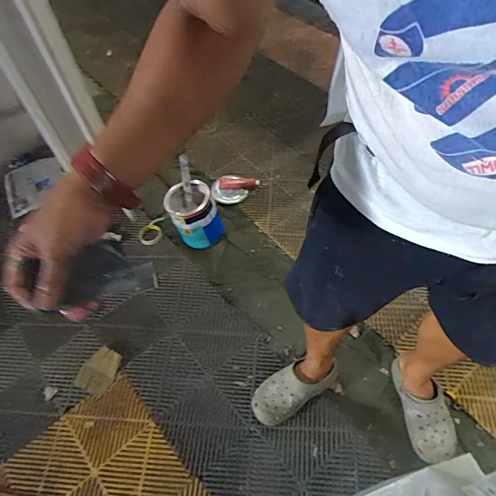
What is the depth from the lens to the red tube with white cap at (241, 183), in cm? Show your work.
Opposite edges: (218, 182), (260, 182)
True size across the view ~ 17.9 cm
Size in the image = 260 - 218 = 42 px
Focal length ~ 400 px
Distance from the camera = focal length * true size / size in the image = 400 * 17.9 / 42 = 170.5 cm
